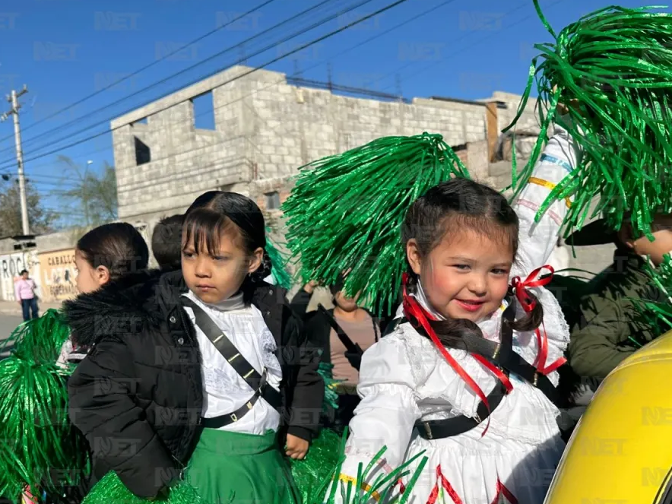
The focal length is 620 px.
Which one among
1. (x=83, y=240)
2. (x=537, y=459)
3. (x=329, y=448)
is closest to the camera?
(x=537, y=459)

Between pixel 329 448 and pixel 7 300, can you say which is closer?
pixel 329 448

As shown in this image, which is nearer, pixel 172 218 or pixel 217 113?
pixel 172 218

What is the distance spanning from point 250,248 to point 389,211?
458 millimetres

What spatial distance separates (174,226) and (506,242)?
196cm

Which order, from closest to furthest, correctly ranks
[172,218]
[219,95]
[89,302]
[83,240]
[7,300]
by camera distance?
[89,302] < [83,240] < [172,218] < [219,95] < [7,300]

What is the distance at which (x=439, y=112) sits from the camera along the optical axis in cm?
2093

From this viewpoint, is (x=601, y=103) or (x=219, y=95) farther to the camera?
(x=219, y=95)

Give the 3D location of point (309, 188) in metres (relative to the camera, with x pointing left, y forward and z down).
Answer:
(0.09, 2.03, -0.21)

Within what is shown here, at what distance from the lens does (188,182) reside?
18696 millimetres

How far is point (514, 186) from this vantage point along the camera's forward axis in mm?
1699

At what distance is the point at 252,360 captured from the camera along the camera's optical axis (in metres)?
1.91

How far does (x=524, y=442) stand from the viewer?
1.41 m

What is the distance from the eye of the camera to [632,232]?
2.00m

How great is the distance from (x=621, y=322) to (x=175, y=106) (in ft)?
61.4

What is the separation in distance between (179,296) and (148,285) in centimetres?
12

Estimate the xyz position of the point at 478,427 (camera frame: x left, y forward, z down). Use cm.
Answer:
(-32, 141, 40)

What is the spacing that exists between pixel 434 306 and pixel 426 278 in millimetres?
71

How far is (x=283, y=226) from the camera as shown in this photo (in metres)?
2.31

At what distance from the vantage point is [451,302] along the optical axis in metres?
1.43

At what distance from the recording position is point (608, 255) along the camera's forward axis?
7090 mm

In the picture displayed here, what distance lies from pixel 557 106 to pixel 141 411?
1349 mm

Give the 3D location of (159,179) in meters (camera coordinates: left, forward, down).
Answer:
(5.66, 19.93, -2.34)
